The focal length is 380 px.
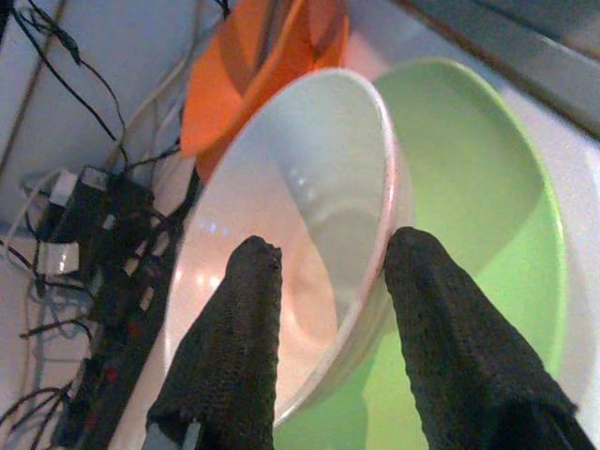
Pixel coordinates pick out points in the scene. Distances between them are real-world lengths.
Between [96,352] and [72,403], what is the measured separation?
5.6 centimetres

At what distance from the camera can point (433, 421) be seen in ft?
0.23

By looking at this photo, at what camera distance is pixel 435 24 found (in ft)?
0.75

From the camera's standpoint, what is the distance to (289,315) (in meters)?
0.19

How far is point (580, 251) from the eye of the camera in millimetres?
126

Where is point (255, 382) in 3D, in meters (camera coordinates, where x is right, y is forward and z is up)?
(-0.008, 0.064, -0.026)

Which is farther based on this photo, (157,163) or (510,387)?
(157,163)

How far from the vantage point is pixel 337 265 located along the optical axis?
0.591 feet

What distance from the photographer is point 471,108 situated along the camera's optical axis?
161 millimetres

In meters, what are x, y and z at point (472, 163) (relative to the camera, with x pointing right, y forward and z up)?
(0.070, 0.157, 0.027)

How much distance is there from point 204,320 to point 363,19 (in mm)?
285

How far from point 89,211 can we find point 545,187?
0.49 m

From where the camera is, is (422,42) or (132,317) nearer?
(422,42)

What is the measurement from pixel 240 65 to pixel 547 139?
0.28m

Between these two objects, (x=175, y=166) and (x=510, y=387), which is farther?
(x=175, y=166)

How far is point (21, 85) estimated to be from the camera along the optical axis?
0.45 meters

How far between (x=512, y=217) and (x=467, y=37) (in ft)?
0.39

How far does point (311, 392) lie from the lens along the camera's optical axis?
101mm

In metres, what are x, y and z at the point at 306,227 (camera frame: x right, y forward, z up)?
(0.001, 0.196, 0.000)

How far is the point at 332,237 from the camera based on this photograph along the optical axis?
0.18m

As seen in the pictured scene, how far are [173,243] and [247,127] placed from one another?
10.37 inches

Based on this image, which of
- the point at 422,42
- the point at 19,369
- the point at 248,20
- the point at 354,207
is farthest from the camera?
the point at 19,369

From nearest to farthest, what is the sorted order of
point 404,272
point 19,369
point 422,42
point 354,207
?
point 404,272, point 354,207, point 422,42, point 19,369
